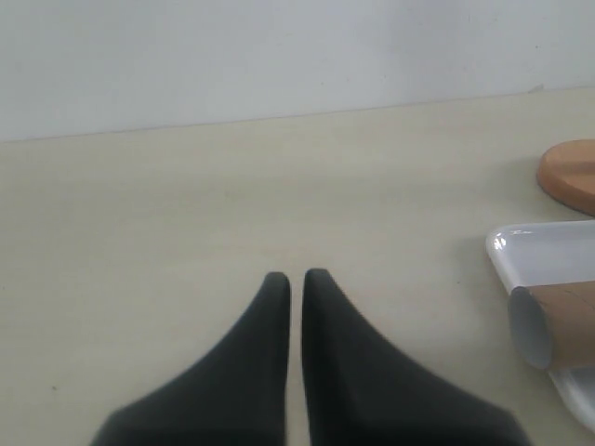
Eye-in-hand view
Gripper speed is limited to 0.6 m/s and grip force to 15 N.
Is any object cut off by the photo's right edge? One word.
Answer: Yes
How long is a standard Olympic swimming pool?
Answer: A standard Olympic swimming pool is 50 metres long.
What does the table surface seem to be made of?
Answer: It seems to be made of pale wood or a wood-look laminate.
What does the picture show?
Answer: A gripper's dark fingers point over a mostly bare, pale tabletop, with a white tray holding a brown rounded object and a flat brown round item at the right edge.
Which one is more in the foreground, the spot at <202, 129> or the tabletop seen at <186, 205>? Return JSON.
Answer: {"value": "tabletop seen at <186, 205>"}
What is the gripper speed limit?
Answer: 0.6 m/s
